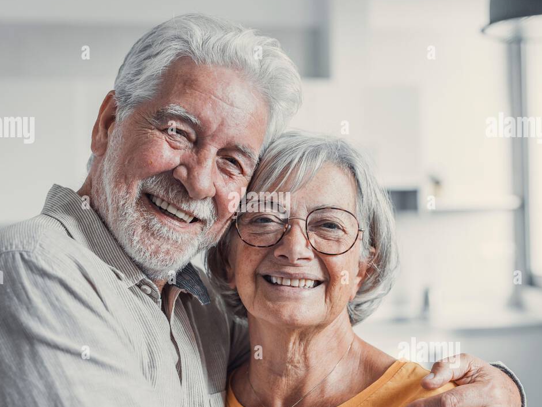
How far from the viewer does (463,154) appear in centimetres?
303

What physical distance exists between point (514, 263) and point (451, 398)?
2267 mm

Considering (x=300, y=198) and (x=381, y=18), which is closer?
(x=300, y=198)

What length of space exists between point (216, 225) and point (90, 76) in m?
2.00

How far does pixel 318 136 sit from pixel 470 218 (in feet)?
7.07

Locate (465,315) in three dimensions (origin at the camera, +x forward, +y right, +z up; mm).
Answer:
(2639, 847, -485)

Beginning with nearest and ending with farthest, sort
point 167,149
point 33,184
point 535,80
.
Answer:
point 167,149 → point 33,184 → point 535,80

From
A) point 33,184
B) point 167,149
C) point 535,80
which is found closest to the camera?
point 167,149

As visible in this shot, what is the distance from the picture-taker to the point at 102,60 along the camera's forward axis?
2.72 metres

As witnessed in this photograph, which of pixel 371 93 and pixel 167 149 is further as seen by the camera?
pixel 371 93

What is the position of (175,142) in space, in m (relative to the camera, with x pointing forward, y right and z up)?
(0.90, -0.14, 0.09)

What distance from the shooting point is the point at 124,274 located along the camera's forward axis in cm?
88

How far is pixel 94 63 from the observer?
8.92 ft

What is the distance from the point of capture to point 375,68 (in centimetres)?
294

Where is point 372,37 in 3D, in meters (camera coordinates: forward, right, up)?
(2.95, 0.48, 0.79)

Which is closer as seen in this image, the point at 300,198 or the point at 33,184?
the point at 300,198

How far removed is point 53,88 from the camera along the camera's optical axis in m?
2.45

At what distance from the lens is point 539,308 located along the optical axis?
2590mm

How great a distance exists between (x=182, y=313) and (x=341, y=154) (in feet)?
1.20

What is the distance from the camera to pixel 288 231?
0.91 meters

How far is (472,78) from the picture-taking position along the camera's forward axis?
3.01m

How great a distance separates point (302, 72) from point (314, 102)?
309mm

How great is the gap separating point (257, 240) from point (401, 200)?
205 cm
